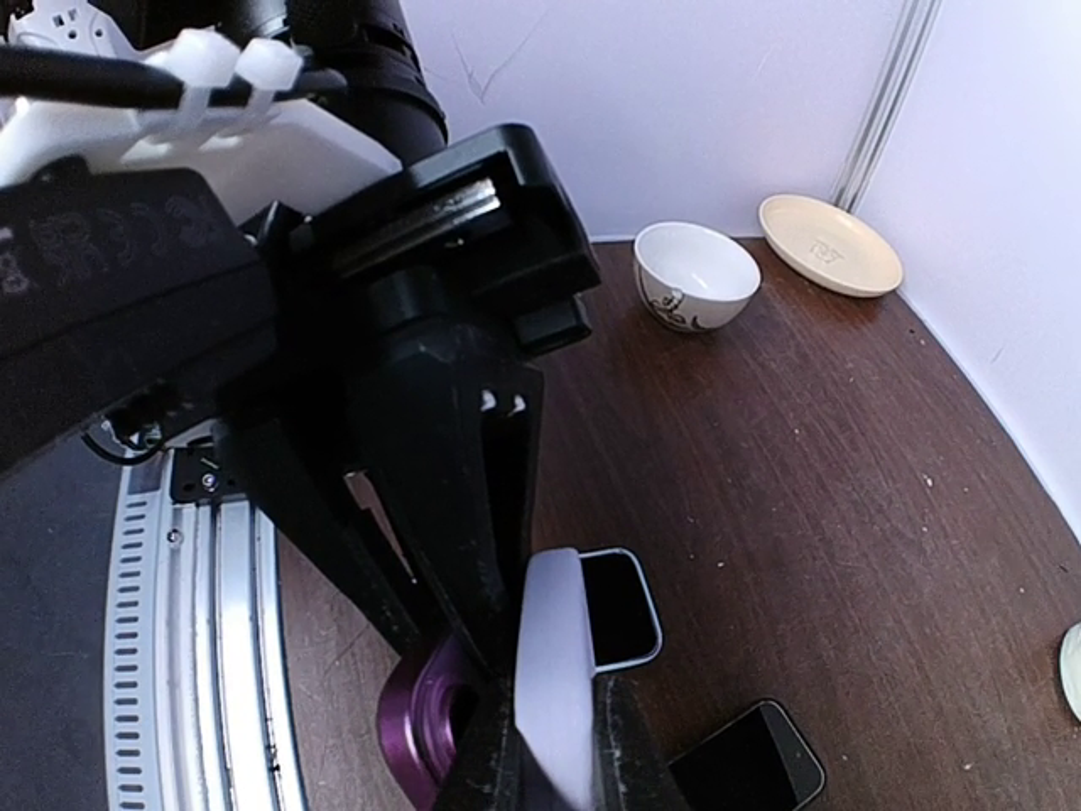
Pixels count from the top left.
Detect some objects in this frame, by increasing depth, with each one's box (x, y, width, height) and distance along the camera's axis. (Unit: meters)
white round object: [160, 29, 80, 59], 0.043 m
white round object: [235, 37, 69, 54], 0.051 m
black smartphone: [671, 699, 155, 112], 0.274 m
black smartphone: [579, 547, 83, 125], 0.327 m
white bowl: [633, 221, 129, 112], 0.520 m
beige plate: [758, 194, 146, 103], 0.660 m

